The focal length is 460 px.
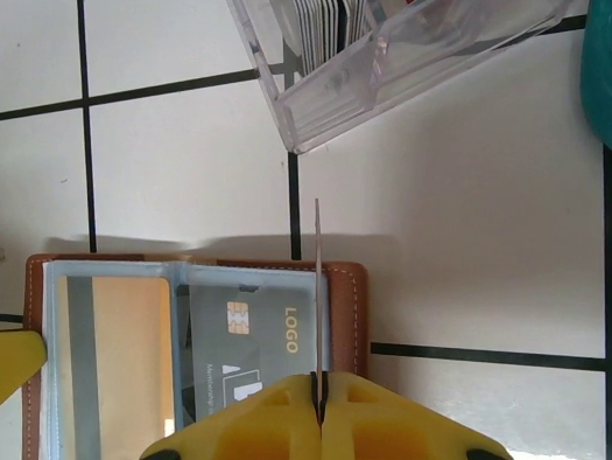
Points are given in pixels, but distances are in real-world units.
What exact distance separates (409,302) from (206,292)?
0.240 ft

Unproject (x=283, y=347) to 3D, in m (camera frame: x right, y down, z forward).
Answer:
(-0.007, 0.040, 0.157)

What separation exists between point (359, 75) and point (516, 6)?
51 mm

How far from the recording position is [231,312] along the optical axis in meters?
0.165

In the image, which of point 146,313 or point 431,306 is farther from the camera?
point 146,313

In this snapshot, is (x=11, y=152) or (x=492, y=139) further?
(x=11, y=152)

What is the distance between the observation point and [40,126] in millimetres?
216

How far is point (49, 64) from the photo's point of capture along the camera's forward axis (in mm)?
212

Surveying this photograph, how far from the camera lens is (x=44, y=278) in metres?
0.202

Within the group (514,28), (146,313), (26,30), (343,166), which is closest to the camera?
(514,28)

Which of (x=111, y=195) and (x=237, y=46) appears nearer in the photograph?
(x=237, y=46)

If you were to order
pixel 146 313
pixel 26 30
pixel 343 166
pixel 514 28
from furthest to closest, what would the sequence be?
1. pixel 26 30
2. pixel 146 313
3. pixel 343 166
4. pixel 514 28

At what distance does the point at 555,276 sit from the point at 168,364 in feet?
0.460

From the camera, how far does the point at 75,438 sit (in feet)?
0.659

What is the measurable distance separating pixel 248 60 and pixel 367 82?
0.060m

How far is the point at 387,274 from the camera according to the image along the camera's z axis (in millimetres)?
157

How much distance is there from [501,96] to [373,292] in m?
0.075

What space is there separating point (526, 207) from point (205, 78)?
0.411 feet

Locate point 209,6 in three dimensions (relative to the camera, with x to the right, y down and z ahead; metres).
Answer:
(-0.037, -0.086, 0.178)

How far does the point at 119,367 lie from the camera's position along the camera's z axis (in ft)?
0.617

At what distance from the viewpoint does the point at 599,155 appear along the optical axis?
0.131 m

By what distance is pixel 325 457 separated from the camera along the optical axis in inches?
2.42

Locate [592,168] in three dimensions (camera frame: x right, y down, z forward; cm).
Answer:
(8.3, -1.8, 13.2)
